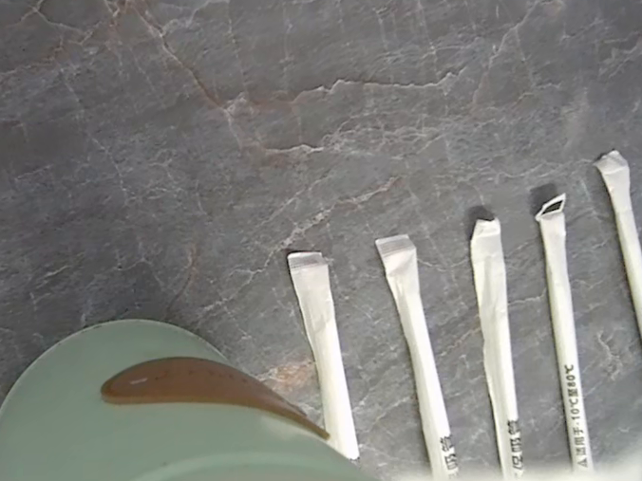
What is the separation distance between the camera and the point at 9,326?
212 millimetres

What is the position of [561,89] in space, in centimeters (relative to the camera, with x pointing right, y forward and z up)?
(9.9, 31.0, 6.0)

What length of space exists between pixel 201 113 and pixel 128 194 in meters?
0.04

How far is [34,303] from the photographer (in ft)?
0.71

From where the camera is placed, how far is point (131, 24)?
22.8 centimetres

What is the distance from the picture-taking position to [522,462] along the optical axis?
0.31m

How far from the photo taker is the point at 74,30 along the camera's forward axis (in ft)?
0.72

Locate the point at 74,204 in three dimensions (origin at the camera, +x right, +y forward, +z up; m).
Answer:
(-0.090, 0.221, 0.012)

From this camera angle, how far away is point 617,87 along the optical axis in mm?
322

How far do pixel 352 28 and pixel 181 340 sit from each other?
0.13 metres

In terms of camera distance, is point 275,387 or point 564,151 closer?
point 275,387

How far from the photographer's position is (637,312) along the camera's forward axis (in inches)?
13.00

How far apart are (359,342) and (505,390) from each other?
0.241ft

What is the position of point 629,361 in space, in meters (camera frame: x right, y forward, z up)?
(0.136, 0.333, -0.054)

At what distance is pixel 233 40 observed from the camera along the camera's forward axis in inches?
9.64

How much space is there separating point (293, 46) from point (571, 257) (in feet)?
0.51

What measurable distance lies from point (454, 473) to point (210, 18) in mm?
206

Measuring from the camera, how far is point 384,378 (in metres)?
0.28
